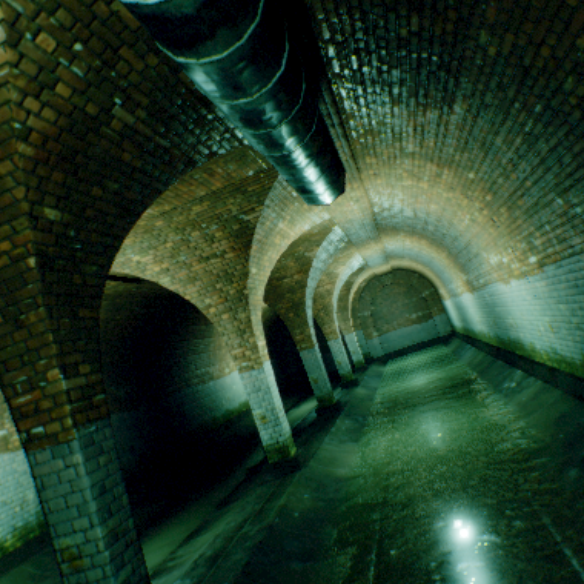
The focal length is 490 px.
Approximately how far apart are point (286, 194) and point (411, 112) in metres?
2.60

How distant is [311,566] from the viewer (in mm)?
5243

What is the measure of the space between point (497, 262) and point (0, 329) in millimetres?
8337

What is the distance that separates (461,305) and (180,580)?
14.8 metres

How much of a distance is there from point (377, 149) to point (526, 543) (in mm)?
5202

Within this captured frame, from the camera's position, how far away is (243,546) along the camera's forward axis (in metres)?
5.65

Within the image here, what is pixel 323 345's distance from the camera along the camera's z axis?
28.7 m

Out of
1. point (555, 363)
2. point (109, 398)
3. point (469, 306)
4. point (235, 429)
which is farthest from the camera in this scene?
point (235, 429)

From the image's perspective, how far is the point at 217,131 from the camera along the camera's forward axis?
16.4ft

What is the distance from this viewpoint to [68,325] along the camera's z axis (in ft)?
12.8

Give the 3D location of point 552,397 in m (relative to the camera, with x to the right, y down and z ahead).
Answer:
(4.07, 1.64, 7.78)

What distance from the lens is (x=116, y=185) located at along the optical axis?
4226 millimetres

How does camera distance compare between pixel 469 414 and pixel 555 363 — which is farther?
pixel 469 414

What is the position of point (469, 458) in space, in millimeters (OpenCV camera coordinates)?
(2684, 2514, 7541)

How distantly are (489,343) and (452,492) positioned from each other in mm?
9249

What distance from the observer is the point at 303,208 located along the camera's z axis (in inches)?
353

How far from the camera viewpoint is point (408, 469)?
26.3ft

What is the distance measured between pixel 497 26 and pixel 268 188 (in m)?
4.03

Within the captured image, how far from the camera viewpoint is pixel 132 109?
3881mm

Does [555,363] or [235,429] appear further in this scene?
[235,429]

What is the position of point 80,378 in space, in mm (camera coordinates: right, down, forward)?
(-1691, 689, 3927)

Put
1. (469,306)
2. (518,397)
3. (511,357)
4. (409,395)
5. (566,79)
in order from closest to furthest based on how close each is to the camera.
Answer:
(566,79)
(518,397)
(511,357)
(409,395)
(469,306)

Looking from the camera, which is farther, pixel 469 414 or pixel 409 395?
pixel 409 395
